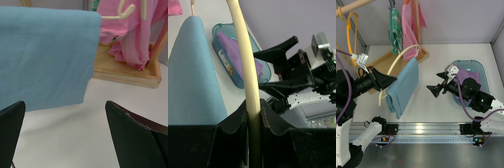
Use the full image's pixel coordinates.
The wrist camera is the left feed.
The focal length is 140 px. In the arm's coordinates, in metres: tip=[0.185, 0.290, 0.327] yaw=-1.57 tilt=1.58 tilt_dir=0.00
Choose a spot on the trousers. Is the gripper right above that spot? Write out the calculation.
Trousers: at (22, 52)
Spot straight below the gripper: (70, 164)
Offset right in the image ≈ -0.072 m
Offset up in the image ≈ 0.106 m
Image right, in the arm's axes = (cos(yaw), sin(yaw)) = (cos(-1.57), sin(-1.57)) = (0.001, -1.000)
Image up, in the arm's axes = (-sin(yaw), cos(yaw)) = (1.000, 0.001)
Move = offset right × image right + offset up × image up = -0.072 × (0.001, -1.000) + 0.106 × (1.000, 0.001) = (0.106, 0.072) m
Target = tip + move = (0.185, 0.290) + (0.106, 0.072) = (0.291, 0.362) m
Length of the move = √(0.106² + 0.072²) = 0.128 m
Lined up (within 0.02 m)? 0.128 ≥ 0.02, so no
